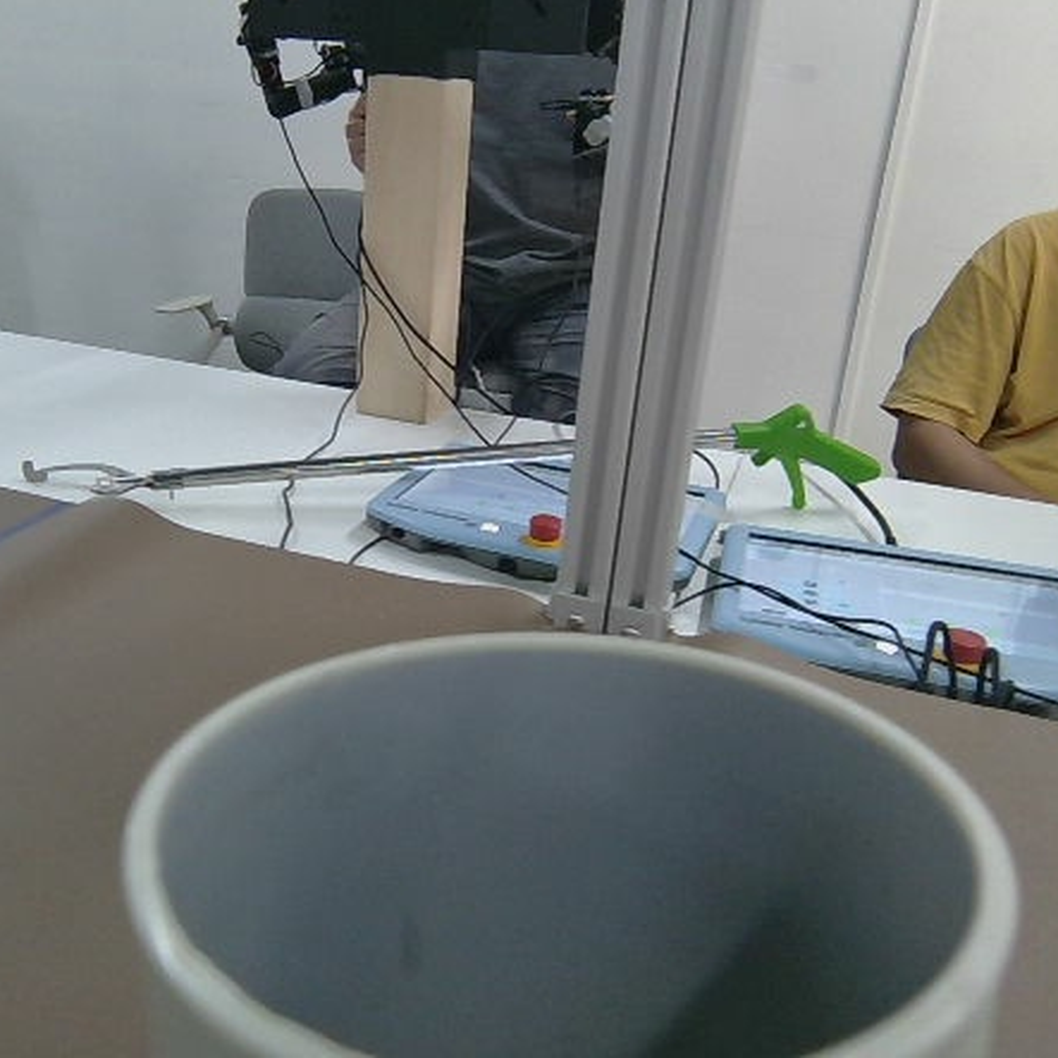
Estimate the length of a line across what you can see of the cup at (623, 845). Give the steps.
Actual size ≈ 8.6 cm
Edges: (125, 845), (1004, 845)
Size in the image = 1004 - 125 = 879 px
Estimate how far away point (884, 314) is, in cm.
234.0
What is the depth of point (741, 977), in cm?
13.8
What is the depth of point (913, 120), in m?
2.204
